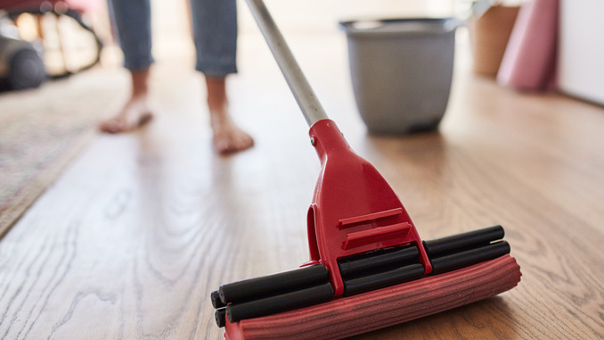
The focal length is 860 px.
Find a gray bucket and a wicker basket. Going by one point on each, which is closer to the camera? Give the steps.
Gray bucket: at (401, 71), depth ≈ 200.6 cm
Wicker basket: at (491, 38), depth ≈ 288.9 cm
Compare the depths: 200.6 < 288.9
Answer: gray bucket
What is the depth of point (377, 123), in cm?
206.5
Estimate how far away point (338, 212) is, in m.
1.22
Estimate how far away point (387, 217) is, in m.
1.24
